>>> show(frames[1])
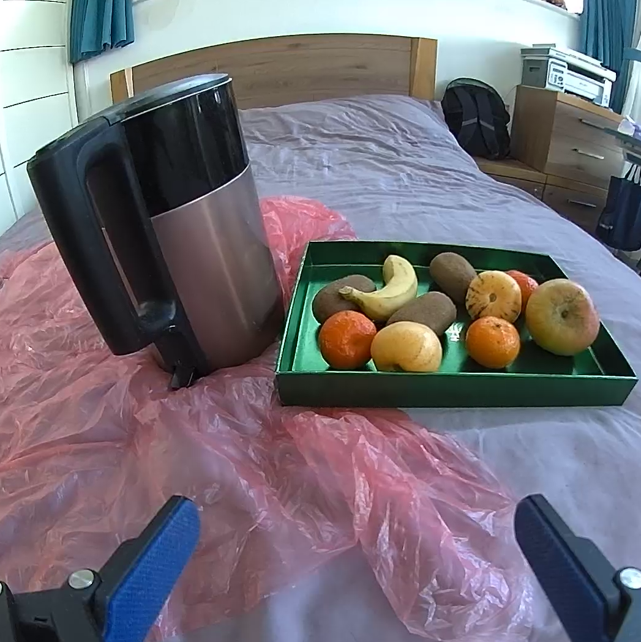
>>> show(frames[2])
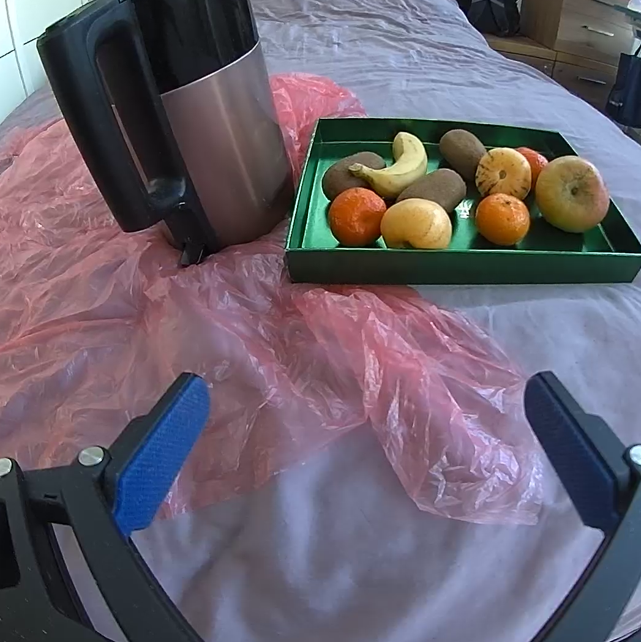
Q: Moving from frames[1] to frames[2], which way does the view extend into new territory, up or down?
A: down
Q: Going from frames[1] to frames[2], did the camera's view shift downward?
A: yes
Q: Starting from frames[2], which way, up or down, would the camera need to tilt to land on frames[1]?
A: up
